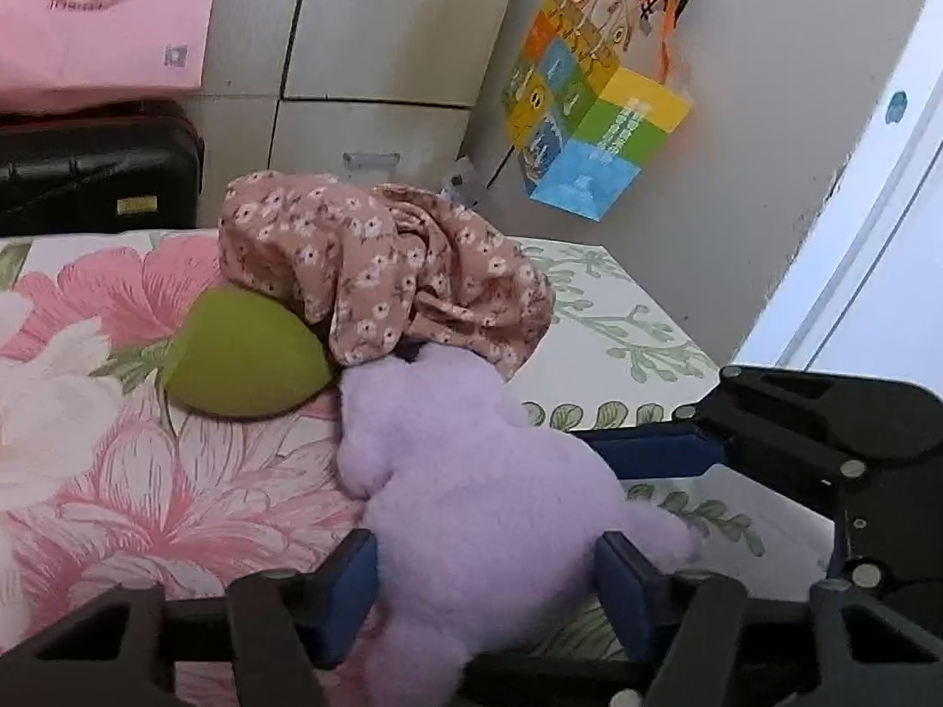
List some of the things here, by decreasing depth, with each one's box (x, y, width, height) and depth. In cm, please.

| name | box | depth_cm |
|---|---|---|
| pink floral fabric | [219, 171, 334, 207] | 18.0 |
| green plastic object | [161, 287, 173, 132] | 17.7 |

